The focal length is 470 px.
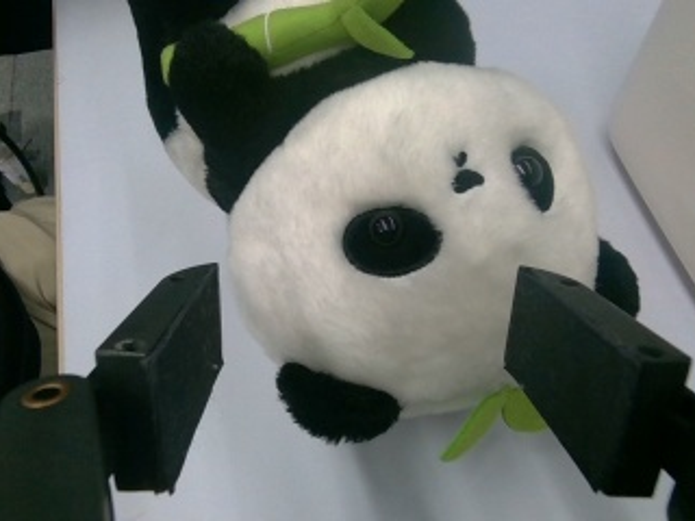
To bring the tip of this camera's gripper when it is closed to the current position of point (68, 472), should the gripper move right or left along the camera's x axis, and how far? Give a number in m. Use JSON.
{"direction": "left", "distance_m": 0.032}

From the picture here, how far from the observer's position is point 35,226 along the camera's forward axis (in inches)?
15.36

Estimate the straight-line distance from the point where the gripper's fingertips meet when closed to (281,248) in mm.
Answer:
41

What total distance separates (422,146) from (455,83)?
2.4 cm

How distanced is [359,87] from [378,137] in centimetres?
2.3

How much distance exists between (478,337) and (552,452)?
0.091m

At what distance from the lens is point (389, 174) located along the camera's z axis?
0.136m

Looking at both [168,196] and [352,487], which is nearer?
[352,487]

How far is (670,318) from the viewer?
21.9cm

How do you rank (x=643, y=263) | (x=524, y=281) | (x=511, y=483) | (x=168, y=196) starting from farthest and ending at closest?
(x=168, y=196) → (x=643, y=263) → (x=511, y=483) → (x=524, y=281)

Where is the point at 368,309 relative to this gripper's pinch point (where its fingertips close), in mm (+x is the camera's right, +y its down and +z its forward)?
(4, 7, 24)

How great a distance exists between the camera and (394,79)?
0.473ft

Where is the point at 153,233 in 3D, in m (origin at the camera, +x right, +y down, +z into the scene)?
(-0.111, -0.015, 0.262)

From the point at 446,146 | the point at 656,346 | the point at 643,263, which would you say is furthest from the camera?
the point at 643,263

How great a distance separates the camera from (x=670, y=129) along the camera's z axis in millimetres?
216

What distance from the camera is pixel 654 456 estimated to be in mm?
72

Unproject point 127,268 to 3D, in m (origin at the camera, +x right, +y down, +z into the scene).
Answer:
(-0.121, 0.004, 0.251)

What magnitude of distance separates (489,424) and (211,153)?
13.8cm

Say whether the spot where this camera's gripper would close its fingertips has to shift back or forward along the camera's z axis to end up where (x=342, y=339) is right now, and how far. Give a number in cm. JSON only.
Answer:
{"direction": "forward", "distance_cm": 2.7}

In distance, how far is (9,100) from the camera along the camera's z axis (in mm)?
1391

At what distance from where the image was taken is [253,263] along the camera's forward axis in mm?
151

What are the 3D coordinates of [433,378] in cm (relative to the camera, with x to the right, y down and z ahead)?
(2.5, 3.5, 14.0)

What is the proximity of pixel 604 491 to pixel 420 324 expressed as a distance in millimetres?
65

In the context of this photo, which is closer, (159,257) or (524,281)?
(524,281)

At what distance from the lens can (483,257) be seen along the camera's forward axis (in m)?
0.131

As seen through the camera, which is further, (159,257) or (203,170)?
(159,257)

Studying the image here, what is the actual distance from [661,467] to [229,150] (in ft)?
0.501
